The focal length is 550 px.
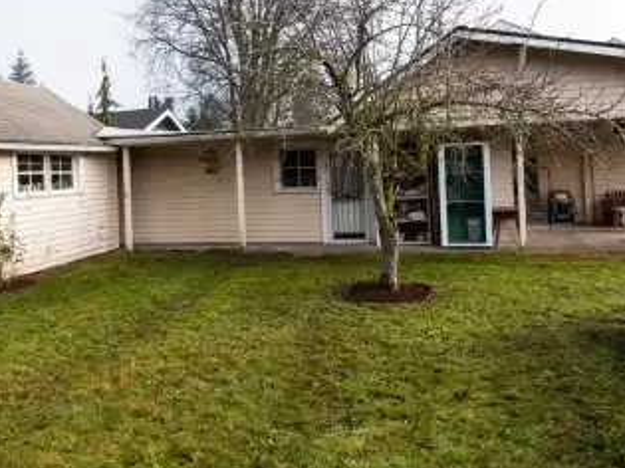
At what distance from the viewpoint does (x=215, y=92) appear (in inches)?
901

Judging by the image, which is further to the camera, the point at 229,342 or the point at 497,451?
the point at 229,342

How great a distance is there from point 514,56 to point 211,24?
47.1 ft

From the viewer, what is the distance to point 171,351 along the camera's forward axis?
5.85 meters

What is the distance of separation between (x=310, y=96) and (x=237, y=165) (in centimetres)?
471

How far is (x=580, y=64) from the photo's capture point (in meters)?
10.4

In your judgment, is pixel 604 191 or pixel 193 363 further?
pixel 604 191

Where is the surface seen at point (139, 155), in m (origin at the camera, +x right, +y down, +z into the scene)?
(-4.42, -2.01, 13.60)

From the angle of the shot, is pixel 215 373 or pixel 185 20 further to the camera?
pixel 185 20

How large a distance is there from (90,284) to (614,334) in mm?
7755

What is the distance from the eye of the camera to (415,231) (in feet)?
41.6

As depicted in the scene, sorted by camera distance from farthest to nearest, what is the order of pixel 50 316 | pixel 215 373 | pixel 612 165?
1. pixel 612 165
2. pixel 50 316
3. pixel 215 373

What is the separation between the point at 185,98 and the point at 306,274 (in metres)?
15.9

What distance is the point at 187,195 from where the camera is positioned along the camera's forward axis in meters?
13.4

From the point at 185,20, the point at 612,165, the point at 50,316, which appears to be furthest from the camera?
the point at 185,20

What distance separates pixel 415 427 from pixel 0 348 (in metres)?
4.71

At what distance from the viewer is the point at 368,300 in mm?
7776

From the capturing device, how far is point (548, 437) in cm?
393

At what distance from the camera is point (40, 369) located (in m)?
5.46

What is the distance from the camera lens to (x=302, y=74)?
7.00m

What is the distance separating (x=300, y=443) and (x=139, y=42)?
73.5ft

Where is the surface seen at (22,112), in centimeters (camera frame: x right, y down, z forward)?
(-643, -271, 1157)

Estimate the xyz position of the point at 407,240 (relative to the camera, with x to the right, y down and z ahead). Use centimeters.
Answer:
(212, 11, 1269)
